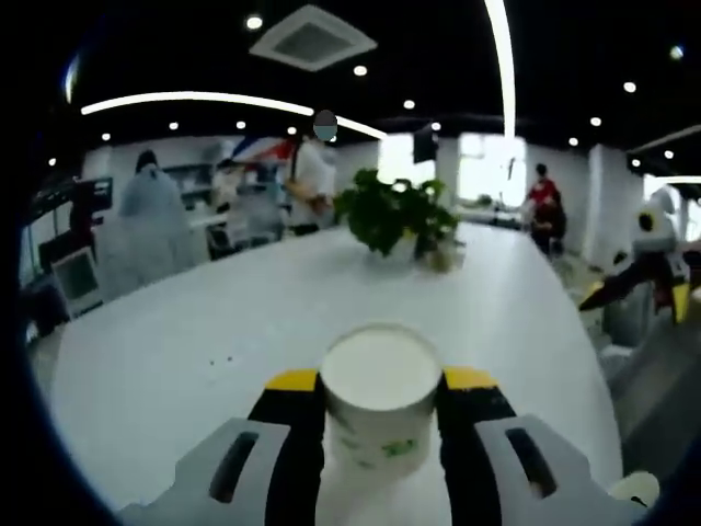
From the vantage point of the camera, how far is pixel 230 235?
2.138m

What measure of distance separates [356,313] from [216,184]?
193.17 inches

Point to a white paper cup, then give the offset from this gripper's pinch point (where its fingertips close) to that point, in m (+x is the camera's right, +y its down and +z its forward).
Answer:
[380, 409], offset (0.005, -0.001, -0.051)

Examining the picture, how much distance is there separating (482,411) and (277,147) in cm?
603.4

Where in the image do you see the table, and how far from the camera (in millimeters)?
(196, 329), 363 millimeters

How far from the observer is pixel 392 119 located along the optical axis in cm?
460.5

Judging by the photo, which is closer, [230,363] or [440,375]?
[440,375]

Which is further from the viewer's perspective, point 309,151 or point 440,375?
point 309,151

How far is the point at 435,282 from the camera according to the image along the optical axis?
625 millimetres

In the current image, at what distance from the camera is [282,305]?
48.6 centimetres

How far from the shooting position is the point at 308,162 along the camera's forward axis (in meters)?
1.270

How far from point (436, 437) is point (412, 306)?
31.6 cm

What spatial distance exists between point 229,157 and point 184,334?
16.755ft

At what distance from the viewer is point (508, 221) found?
8.412 feet

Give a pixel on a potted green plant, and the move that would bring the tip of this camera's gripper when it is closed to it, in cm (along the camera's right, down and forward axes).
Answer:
(392, 215), offset (5.3, -19.6, 49.1)

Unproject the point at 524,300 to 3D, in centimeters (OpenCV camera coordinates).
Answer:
(38.5, 8.0, 50.7)

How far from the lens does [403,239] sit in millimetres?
674

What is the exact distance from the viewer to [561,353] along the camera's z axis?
30.3 cm

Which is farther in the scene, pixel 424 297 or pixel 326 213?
pixel 326 213

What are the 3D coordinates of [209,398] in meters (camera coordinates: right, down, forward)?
(-0.222, 0.174, 0.221)
